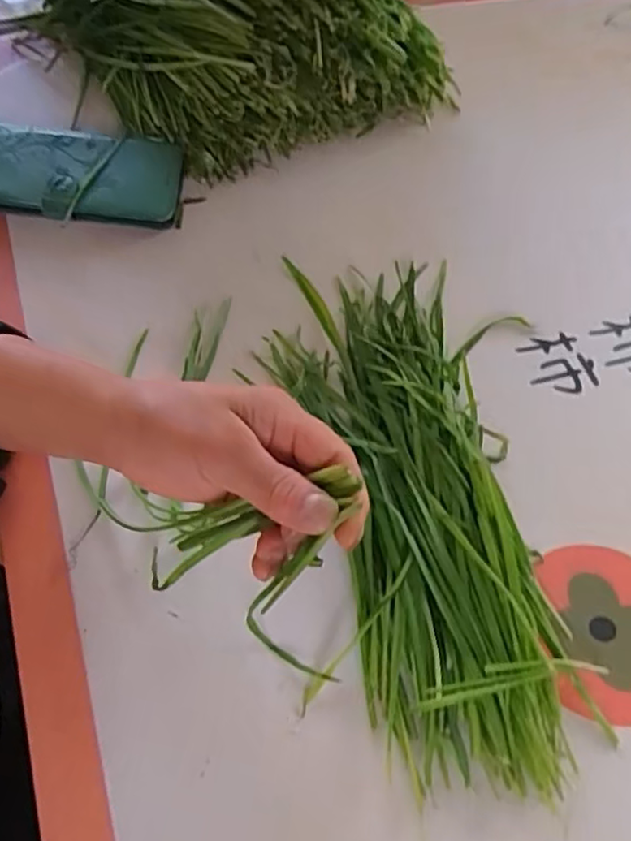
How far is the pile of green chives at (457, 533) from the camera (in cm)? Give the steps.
Opposite edges: (412, 265), (525, 796)
Physical span ≈ 32.0 cm
Apparent span = sqrt((525 - 412)^2 + (796 - 265)^2) = 543 px
Focal length ≈ 650 px
Depth = focal length * physical span / apparent span = 650 * 32.0 / 543 = 38.3 cm
